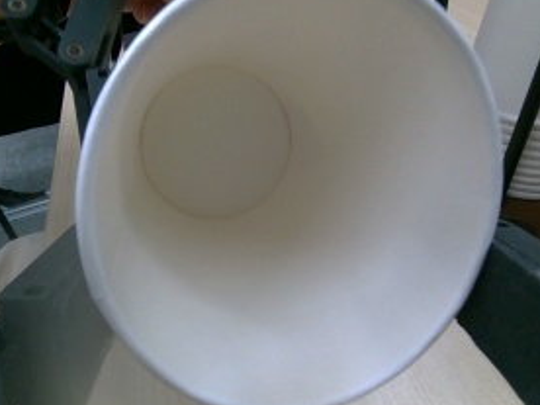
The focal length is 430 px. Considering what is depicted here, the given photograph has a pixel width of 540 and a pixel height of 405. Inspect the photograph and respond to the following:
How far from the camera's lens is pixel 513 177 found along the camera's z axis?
8.12 inches

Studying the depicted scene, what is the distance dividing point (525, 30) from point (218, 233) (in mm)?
151

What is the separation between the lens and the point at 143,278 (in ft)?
0.26

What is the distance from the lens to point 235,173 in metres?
0.15

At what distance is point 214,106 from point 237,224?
0.130 ft

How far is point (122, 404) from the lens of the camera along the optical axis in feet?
0.56

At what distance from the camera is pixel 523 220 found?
20.9 cm

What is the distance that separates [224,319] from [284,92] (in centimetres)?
7.0

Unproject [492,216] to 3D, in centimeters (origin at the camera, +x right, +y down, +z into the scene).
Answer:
(3.9, 0.2, 7.7)

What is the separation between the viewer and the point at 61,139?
13.02 inches

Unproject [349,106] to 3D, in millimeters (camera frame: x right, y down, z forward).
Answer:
(18, -22, 98)

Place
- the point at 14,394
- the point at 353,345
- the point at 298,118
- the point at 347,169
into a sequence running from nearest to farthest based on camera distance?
the point at 14,394, the point at 353,345, the point at 347,169, the point at 298,118

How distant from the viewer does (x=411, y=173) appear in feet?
0.29

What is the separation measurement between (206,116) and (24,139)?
153.1 centimetres

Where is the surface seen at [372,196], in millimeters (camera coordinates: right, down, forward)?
(23, -1, 98)

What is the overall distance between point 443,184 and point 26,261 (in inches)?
11.98

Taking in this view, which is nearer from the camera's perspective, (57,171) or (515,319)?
(515,319)

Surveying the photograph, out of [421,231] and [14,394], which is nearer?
[14,394]

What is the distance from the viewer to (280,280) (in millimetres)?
99

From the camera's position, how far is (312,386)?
76mm

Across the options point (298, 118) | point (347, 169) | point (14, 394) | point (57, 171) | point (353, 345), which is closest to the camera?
point (14, 394)
